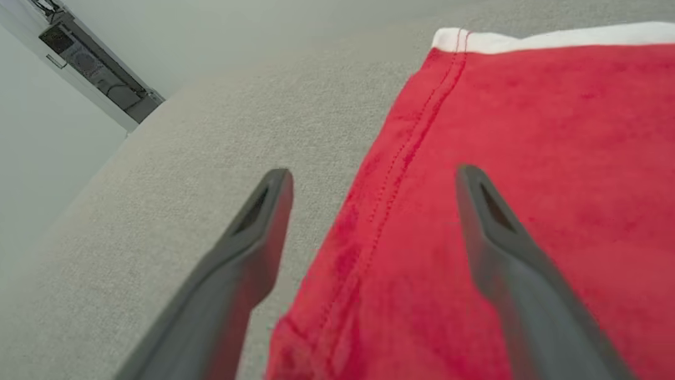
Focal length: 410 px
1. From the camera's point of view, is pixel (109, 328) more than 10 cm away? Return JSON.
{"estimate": true}
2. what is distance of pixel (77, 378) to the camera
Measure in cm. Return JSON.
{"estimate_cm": 28.1}
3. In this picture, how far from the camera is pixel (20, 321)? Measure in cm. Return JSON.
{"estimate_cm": 37.6}
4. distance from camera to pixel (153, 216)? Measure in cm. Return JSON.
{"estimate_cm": 34.9}
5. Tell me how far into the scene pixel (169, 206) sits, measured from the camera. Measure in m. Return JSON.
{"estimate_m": 0.345}
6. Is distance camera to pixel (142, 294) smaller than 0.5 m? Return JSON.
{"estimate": true}
